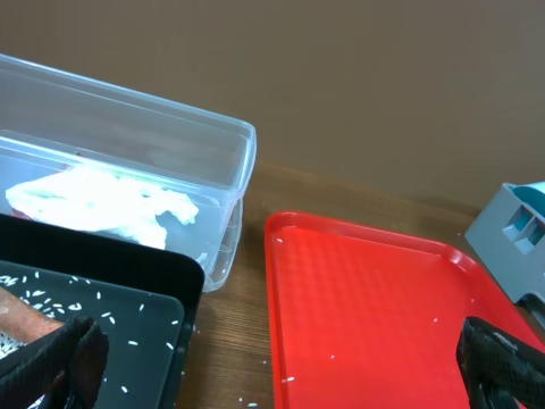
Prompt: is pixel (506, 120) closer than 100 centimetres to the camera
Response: Yes.

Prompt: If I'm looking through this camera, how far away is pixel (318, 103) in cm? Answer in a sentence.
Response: The depth is 57.5 centimetres.

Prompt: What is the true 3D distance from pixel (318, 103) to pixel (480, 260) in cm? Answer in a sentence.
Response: My estimate is 33.8 centimetres.

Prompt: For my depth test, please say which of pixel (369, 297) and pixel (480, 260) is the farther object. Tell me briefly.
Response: Looks like pixel (480, 260).

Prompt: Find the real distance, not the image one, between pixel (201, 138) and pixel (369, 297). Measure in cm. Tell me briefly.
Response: Around 26.3 centimetres.

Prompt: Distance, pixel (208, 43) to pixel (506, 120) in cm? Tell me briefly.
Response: roughly 48.6 centimetres

